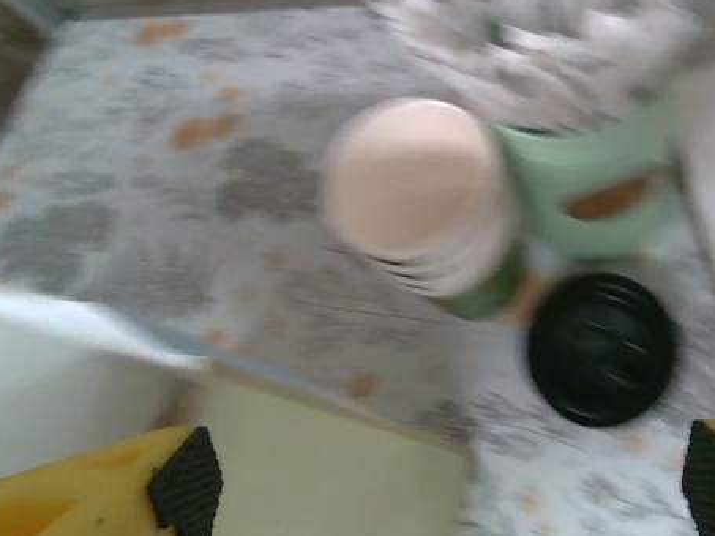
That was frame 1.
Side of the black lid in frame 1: right.
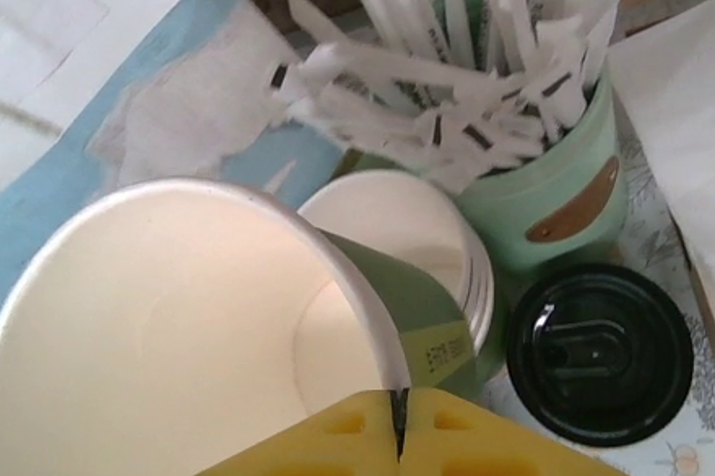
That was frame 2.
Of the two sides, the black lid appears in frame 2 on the right.
